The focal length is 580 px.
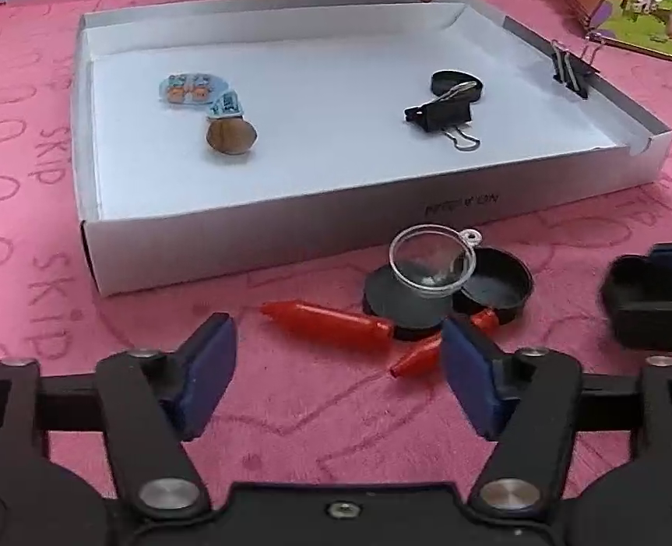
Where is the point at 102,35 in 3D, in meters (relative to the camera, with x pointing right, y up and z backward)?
(-0.158, 0.154, -0.342)

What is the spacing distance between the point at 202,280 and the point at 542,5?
499 millimetres

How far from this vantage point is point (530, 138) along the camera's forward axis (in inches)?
12.51

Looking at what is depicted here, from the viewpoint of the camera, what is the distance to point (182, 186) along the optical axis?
0.260m

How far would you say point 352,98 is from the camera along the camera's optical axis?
334mm

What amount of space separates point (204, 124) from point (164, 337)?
0.143 metres

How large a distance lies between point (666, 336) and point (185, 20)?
13.50 inches

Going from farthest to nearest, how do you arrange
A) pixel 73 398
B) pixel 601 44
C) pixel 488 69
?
pixel 601 44 > pixel 488 69 > pixel 73 398

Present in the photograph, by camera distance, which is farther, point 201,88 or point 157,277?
point 201,88

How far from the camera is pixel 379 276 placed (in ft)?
0.724

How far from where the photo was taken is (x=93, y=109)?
0.301 metres

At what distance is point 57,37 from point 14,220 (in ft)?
0.742

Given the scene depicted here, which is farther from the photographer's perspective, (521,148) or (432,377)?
(521,148)

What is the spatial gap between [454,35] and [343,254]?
274 mm

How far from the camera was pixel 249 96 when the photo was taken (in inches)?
12.81

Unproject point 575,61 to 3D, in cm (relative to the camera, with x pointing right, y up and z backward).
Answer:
(15.5, 13.1, -33.3)

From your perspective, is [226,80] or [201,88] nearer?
[201,88]

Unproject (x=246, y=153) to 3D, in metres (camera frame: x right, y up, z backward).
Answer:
(-0.045, 0.059, -0.283)

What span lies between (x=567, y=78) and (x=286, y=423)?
0.294 metres

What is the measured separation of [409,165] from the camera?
289 millimetres

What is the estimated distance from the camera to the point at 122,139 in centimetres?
28.2

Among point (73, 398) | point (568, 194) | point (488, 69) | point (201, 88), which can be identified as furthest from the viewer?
point (488, 69)

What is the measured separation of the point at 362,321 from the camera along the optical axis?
201mm
